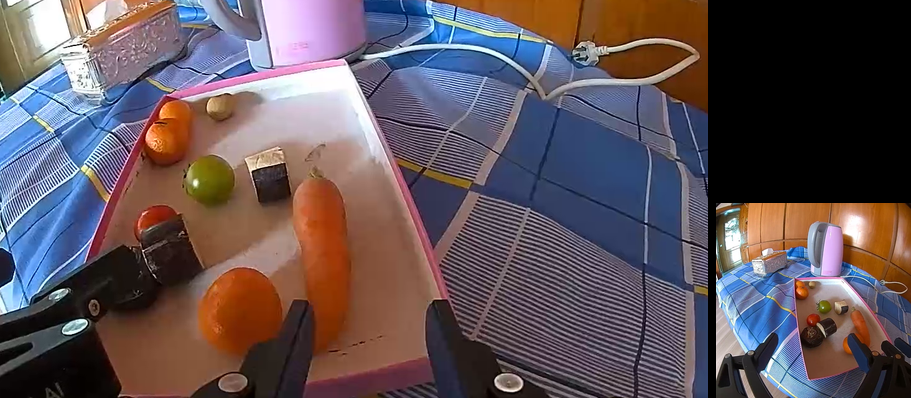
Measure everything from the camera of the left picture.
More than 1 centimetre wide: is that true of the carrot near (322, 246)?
Yes.
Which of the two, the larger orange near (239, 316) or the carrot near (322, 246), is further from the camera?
Seen from the camera, of the larger orange near (239, 316) and the carrot near (322, 246) the further one is the carrot.
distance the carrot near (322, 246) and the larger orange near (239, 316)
The straight-line distance between the carrot near (322, 246) and the larger orange near (239, 316) is 5.6 centimetres.
